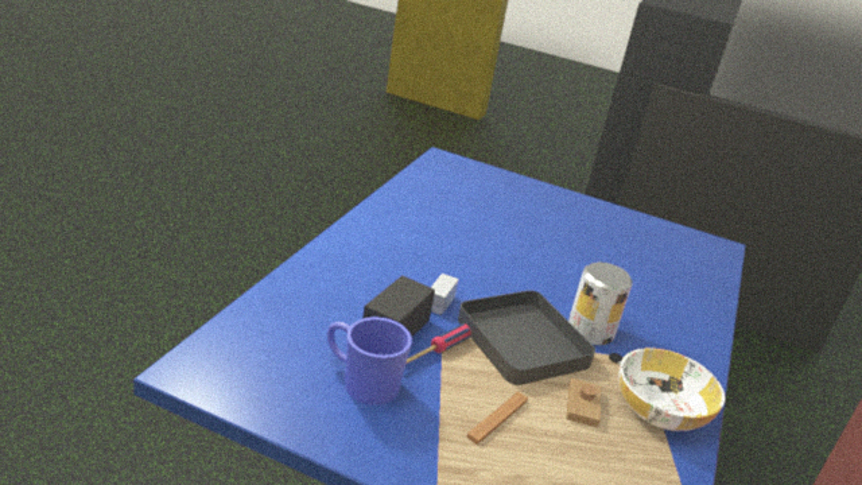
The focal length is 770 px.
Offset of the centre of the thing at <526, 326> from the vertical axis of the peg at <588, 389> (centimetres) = 14.3 centimeters
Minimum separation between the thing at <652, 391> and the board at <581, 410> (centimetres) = 2.6 centimeters
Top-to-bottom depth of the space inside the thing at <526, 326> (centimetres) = 2.6 centimeters
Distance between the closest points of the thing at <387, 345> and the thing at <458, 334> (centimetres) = 1.3 centimeters
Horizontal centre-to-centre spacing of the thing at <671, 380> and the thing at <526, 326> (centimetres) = 21.7 centimeters
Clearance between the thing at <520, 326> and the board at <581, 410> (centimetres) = 2.0 centimeters
